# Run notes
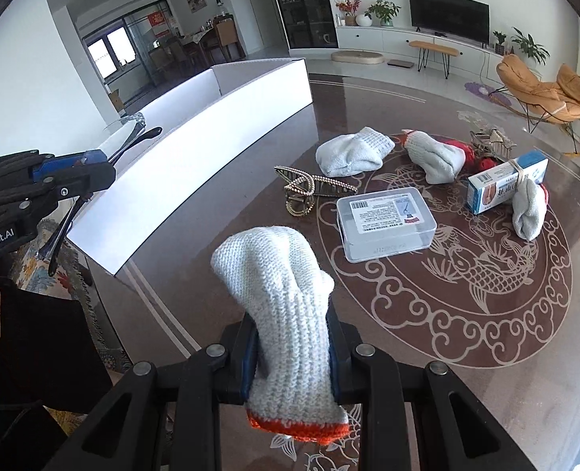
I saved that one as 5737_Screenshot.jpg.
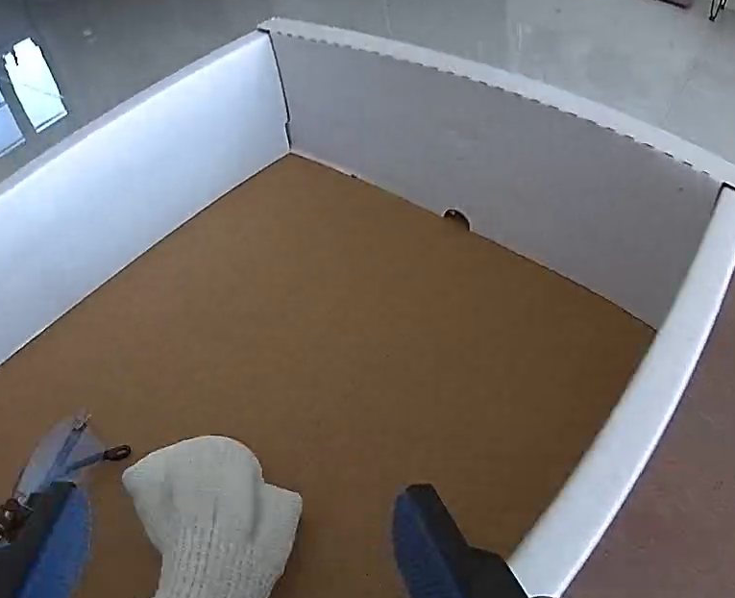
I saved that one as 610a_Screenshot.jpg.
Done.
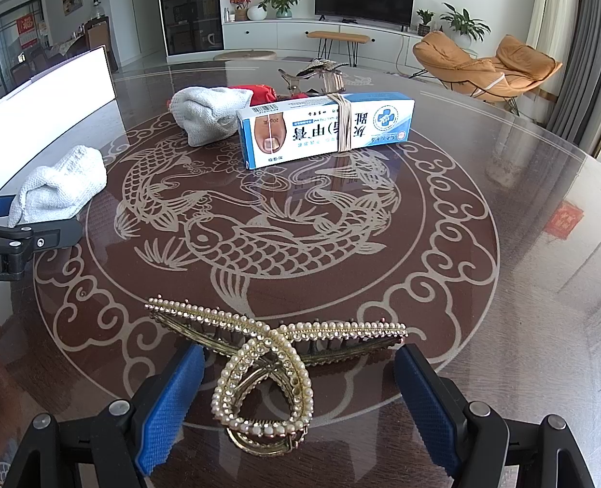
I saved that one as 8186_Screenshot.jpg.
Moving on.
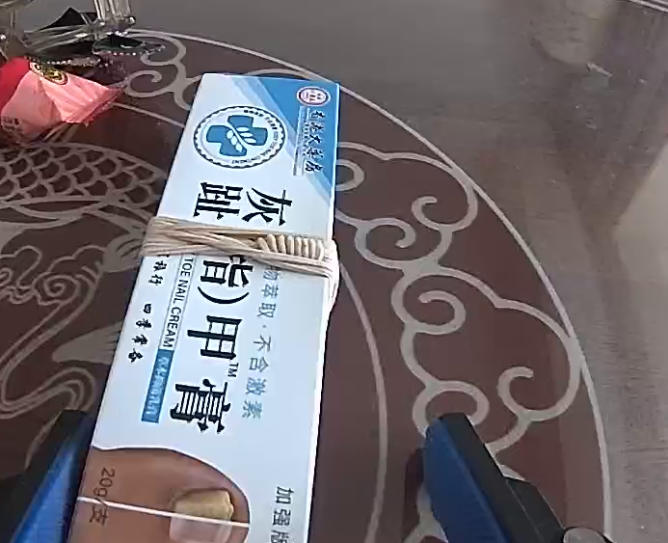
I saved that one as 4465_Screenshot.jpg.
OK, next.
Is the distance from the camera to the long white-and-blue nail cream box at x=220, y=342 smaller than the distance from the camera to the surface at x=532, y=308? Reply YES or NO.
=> YES
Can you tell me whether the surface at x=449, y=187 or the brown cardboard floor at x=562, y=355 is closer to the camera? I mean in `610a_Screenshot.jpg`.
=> The brown cardboard floor at x=562, y=355 sits closer.
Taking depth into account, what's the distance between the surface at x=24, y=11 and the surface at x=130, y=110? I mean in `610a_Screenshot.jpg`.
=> Best guess: 146.4 inches.
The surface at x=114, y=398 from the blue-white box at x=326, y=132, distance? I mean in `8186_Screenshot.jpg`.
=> About 8.3 inches apart.
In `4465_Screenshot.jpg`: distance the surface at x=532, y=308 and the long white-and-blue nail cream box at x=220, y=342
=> Roughly 3.4 inches in a straight line.
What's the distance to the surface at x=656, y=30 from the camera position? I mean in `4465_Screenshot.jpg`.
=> Its depth is about 11.2 inches.
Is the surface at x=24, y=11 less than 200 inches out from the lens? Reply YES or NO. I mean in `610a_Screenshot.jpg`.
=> YES
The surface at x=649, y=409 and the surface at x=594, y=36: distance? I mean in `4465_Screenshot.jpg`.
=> I get 8.0 inches.
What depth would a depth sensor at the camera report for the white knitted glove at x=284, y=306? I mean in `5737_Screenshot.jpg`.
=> Estimated at 3.5 inches.
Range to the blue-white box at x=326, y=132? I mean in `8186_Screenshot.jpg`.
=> The depth is 8.2 inches.
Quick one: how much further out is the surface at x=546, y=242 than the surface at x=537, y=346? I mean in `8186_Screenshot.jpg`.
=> The surface at x=546, y=242 sits 2.1 inches further back.
